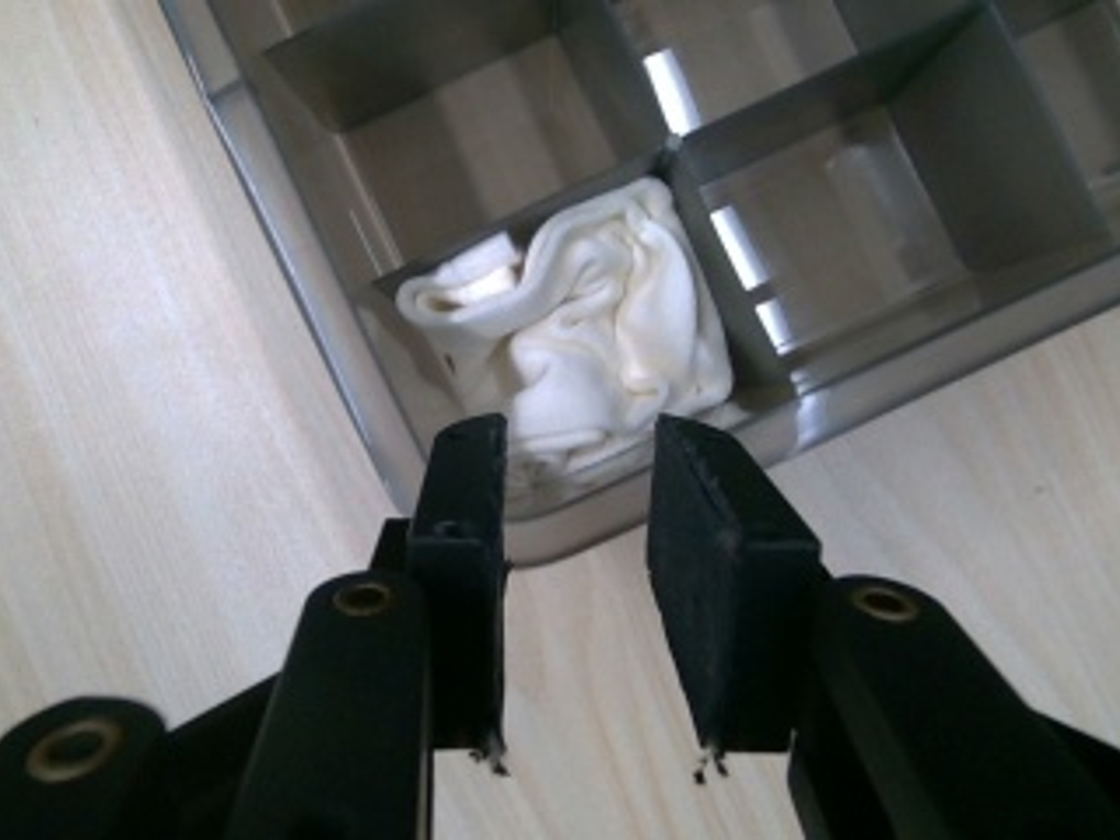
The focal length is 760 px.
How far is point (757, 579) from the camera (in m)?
0.070
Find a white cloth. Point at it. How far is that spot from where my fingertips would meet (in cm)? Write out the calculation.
Where the fingertips would meet: at (562, 464), depth ≈ 11.2 cm
White cloth: at (579, 341), depth ≈ 18.2 cm
Forward = object depth - fingertip depth = 18.2 - 11.2 = 7.0 cm
Right of the fingertips ≈ 0.9 cm
Down from the fingertips ≈ -2.5 cm
Straight-line distance = √(forward² + right² + down²) = √(7.0² + 0.9² + (-2.5)²) = 7.5 cm
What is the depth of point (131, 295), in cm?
22.2
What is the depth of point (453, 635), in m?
0.073
